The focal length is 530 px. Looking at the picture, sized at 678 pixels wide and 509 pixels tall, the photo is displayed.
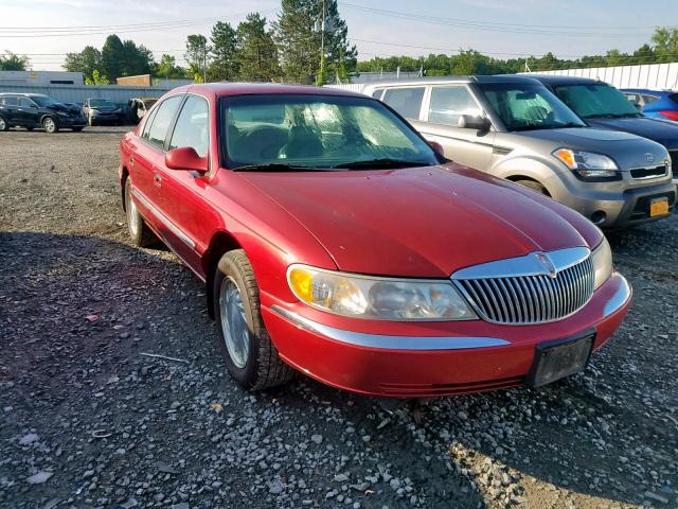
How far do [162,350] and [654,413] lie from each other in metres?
2.73

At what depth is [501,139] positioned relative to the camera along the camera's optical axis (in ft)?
18.4

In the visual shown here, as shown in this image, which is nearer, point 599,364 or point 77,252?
point 599,364

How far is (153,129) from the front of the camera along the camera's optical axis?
15.2 feet

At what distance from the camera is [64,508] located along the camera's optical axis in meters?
1.99

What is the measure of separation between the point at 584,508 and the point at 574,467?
0.77 feet

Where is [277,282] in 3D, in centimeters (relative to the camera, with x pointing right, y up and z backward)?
(-27, -12, -230)

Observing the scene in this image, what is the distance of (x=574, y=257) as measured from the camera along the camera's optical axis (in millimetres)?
2463

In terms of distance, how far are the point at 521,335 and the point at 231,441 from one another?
53.3 inches

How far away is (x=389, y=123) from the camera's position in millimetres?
3902

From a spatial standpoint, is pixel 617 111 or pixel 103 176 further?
pixel 103 176

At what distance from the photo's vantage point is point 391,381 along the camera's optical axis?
2.06 meters

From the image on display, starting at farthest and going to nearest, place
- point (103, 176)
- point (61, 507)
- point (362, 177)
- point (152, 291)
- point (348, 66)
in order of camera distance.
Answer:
1. point (348, 66)
2. point (103, 176)
3. point (152, 291)
4. point (362, 177)
5. point (61, 507)

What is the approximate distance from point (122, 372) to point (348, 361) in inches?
60.7

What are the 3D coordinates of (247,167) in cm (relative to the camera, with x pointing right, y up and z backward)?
(-53, 51, -305)

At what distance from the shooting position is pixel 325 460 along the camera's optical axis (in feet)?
7.48

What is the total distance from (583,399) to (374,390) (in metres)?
1.34

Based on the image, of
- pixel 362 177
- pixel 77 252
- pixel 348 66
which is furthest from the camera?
pixel 348 66

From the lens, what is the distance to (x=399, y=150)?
3.62m

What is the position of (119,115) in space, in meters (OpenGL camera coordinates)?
(-10.53, 6.67, -25.25)

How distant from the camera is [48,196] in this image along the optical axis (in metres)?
7.62

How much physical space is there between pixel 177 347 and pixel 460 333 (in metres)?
1.90
